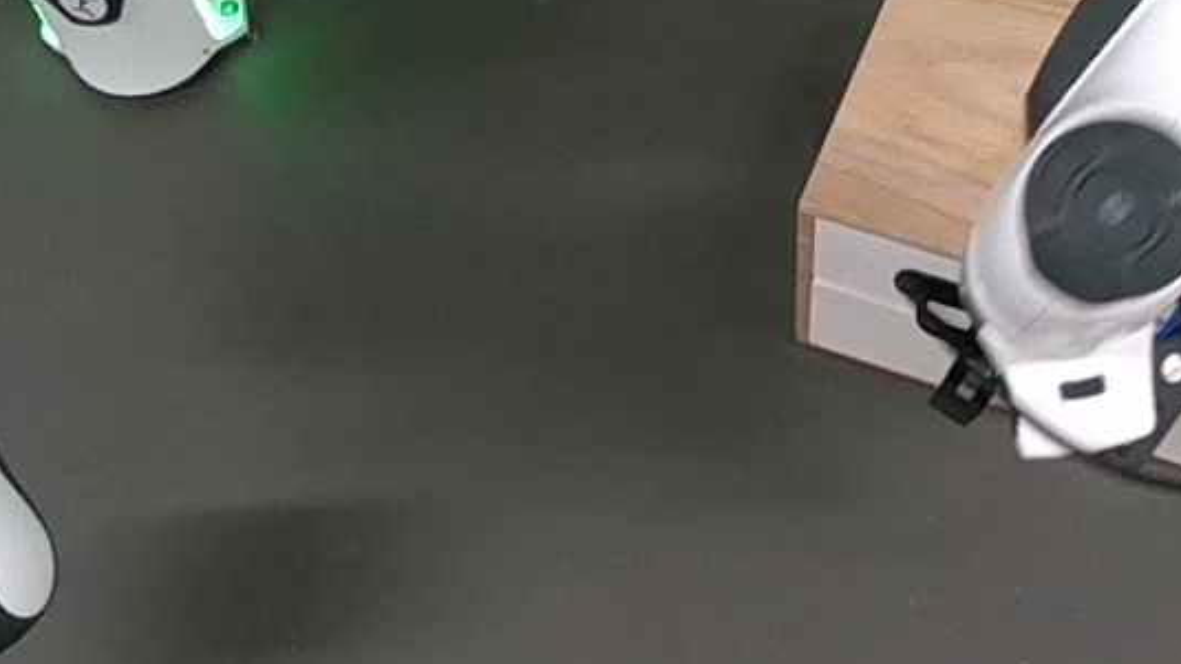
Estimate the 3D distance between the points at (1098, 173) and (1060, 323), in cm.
6.2
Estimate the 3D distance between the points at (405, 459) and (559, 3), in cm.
44.1
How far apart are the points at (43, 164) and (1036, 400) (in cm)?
96.3
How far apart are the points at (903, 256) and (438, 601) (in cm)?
43.2
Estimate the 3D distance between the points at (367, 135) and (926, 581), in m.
0.611
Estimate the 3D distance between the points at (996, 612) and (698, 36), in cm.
56.5
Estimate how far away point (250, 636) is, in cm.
108.9
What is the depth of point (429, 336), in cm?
117.4
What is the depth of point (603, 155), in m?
1.217
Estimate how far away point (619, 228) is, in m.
1.202
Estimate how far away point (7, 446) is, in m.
1.156
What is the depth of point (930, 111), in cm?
97.8
